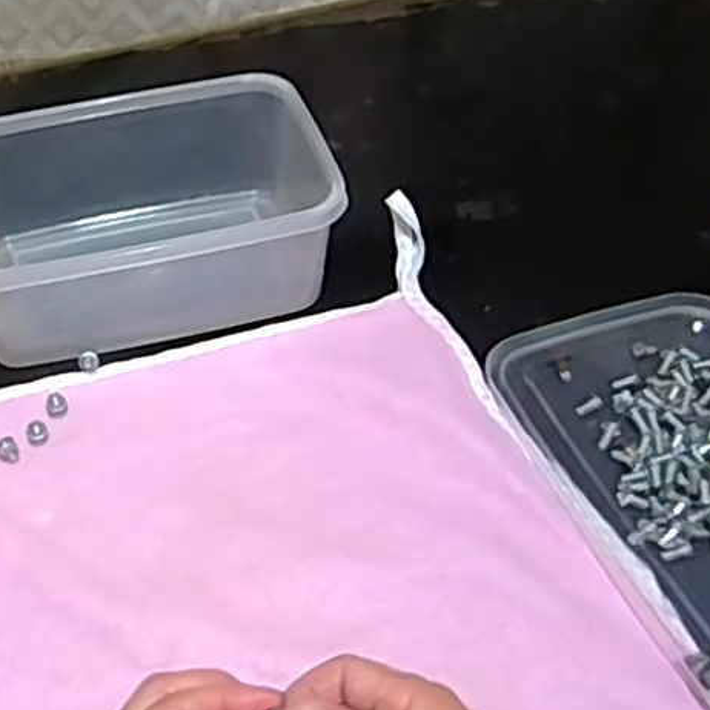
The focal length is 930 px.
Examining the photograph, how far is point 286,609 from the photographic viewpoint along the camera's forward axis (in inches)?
17.90

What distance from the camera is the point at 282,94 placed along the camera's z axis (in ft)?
1.99

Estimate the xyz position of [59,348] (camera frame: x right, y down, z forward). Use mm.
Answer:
(-182, -4, 548)

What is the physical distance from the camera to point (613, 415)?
0.54 metres

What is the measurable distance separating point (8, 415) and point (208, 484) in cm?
12.9

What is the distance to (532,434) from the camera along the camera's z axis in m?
0.53

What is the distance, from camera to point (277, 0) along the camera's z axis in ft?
4.35

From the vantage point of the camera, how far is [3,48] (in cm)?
118.8

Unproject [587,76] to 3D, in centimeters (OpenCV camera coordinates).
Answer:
(18.6, -23.1, 81.3)

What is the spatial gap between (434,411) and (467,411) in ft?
0.07

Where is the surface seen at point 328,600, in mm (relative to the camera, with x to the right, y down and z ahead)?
(-16, 119, 458)

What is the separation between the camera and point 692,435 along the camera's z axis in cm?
53.6

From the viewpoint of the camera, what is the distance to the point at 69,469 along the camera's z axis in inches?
19.82

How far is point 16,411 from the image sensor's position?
52.2 cm

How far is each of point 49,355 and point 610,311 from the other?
13.58 inches

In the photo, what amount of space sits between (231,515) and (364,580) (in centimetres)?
7.8
